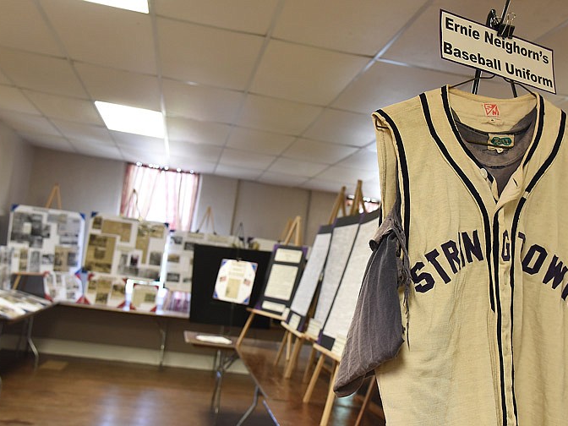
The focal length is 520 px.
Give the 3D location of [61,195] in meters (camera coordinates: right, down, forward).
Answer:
(-3.00, -0.23, 7.12)

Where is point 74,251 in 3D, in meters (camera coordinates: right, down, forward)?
(-2.58, 0.47, 6.52)

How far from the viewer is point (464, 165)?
1.15 metres

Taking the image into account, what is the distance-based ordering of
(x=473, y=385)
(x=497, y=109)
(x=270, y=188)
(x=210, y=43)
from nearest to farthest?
(x=473, y=385) < (x=497, y=109) < (x=210, y=43) < (x=270, y=188)

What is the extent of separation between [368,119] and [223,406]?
3.04m

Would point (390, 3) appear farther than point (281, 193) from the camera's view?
No

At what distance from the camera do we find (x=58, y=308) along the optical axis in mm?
6557

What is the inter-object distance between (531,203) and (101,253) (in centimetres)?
593

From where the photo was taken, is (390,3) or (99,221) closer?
(390,3)

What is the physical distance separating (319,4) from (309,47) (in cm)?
51

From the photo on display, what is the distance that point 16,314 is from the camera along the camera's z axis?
182 inches

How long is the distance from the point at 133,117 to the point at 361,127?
2.13 meters

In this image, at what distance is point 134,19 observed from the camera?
2917mm

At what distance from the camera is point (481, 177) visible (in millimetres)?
1136

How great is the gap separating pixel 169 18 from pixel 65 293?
4441 mm

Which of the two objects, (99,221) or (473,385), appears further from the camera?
(99,221)

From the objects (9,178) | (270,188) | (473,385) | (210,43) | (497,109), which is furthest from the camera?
(270,188)

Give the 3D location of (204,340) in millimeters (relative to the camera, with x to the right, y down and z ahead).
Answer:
(-634, 1012, 4175)

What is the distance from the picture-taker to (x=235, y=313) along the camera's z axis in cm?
543

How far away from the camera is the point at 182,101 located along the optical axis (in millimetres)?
4298

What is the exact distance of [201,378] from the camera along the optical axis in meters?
6.14

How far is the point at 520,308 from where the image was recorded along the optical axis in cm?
111

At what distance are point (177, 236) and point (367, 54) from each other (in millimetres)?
4193
